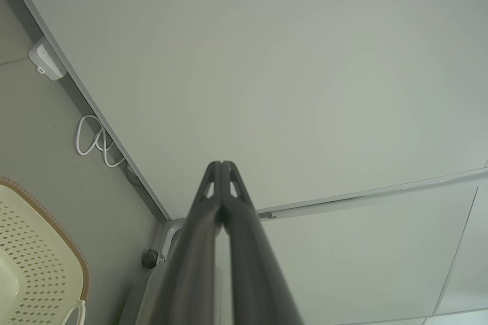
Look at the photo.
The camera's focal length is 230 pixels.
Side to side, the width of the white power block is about 5.9 centimetres.
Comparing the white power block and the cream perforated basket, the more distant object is the white power block.
